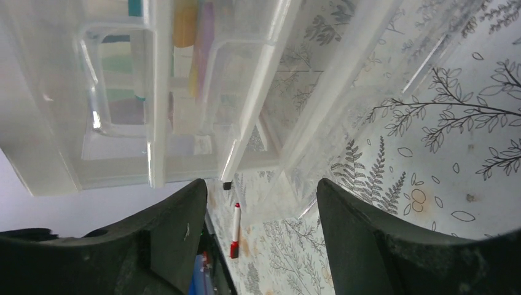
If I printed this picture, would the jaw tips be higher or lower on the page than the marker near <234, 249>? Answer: Higher.
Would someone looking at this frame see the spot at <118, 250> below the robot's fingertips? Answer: Yes.
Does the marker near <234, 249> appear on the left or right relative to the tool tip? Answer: Left.
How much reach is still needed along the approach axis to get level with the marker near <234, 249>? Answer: Approx. 8.4 cm.
